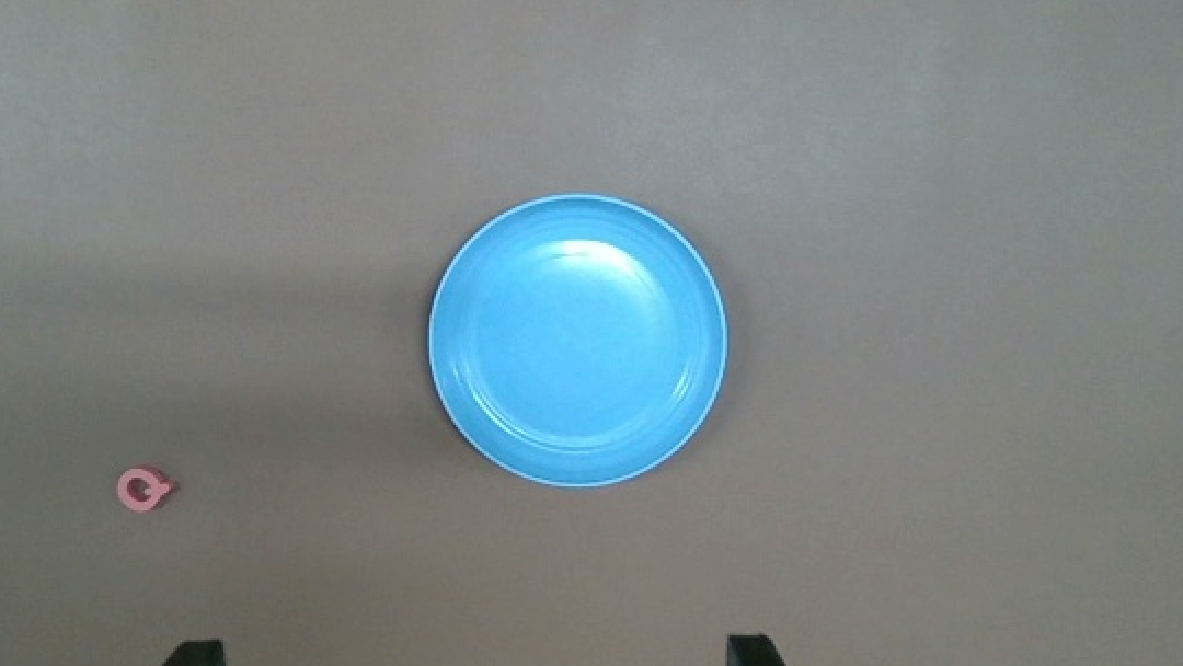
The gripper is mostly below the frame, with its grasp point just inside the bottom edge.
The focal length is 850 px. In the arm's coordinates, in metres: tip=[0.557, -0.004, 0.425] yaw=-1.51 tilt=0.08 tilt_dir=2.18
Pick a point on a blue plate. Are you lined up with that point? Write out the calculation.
Blue plate: pixel (577, 331)
Where the gripper would land: (554, 331)
Error right in the image ≈ 0.015 m
Error up in the image ≈ 0.000 m
Image right, in the arm's axes = (cos(yaw), sin(yaw)) = (cos(-1.51), sin(-1.51)) = (0.061, -0.998)
Image up, in the arm's axes = (-sin(yaw), cos(yaw)) = (0.998, 0.061)
Move = error right · image right + error up · image up = 0.015 · (0.061, -0.998) + 0.000 · (0.998, 0.061) = (0.001, -0.015) m
New position = tip + move = (0.557, -0.004) + (0.001, -0.015) = (0.558, -0.019) m
Length of the move = √(0.001² + (-0.015)²) = 0.015 m
Lined up (within 0.02 m)? 0.015 < 0.02, so yes
